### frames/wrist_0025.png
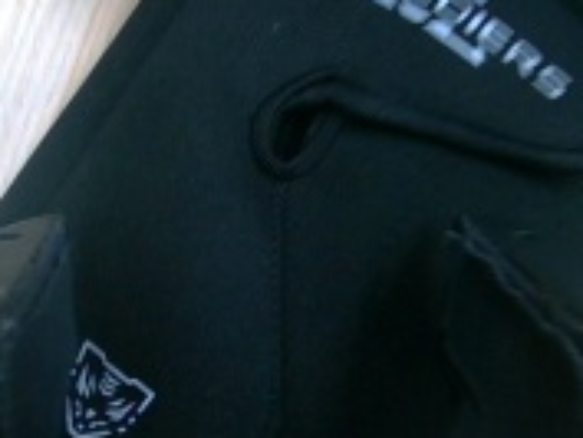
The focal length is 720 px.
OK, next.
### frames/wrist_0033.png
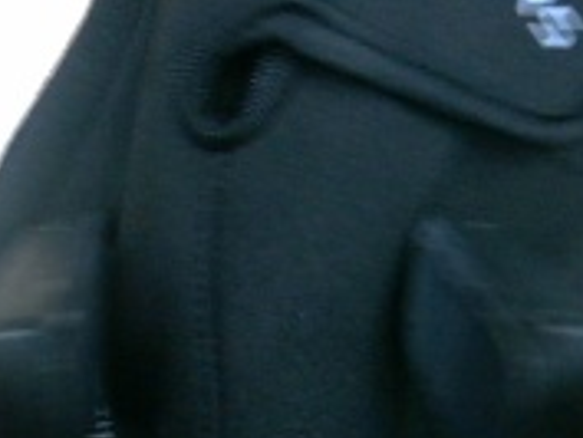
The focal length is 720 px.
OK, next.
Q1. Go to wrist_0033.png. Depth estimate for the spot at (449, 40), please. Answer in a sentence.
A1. The estimated depth of the spot at (449, 40) from the camera is 9.8 cm.

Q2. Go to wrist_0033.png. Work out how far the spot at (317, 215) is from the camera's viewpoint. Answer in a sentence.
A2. The spot at (317, 215) appears at a camera distance of 9.5 cm.

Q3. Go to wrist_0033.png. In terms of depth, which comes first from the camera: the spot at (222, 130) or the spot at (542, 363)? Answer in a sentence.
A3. Of the spot at (542, 363) and the spot at (222, 130), the one nearer the lens is the spot at (542, 363).

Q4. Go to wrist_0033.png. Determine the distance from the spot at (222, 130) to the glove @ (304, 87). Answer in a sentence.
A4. The straight-line distance between the spot at (222, 130) and the glove @ (304, 87) is 1.2 cm.

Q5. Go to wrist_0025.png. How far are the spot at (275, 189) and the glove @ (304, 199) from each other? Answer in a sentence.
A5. Going straight from the spot at (275, 189) to the glove @ (304, 199) covers 0.4 cm.

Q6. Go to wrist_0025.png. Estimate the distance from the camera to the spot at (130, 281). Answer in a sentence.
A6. Seen from the camera, the spot at (130, 281) lies at a depth of 9.4 cm.

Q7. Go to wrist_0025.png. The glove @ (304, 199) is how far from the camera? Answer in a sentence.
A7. The camera depth at the glove @ (304, 199) is 9.9 cm.

